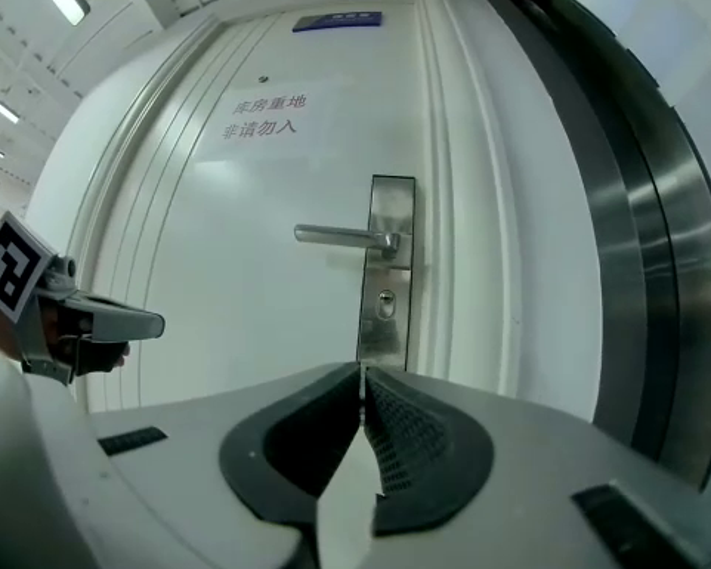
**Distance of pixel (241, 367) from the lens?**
About 328 millimetres

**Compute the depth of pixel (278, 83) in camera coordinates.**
About 397 millimetres

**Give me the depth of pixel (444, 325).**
About 267 millimetres

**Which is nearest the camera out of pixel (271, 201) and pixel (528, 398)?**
Pixel (528, 398)

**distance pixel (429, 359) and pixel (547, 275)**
About 207 millimetres

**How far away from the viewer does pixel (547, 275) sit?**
About 254 millimetres

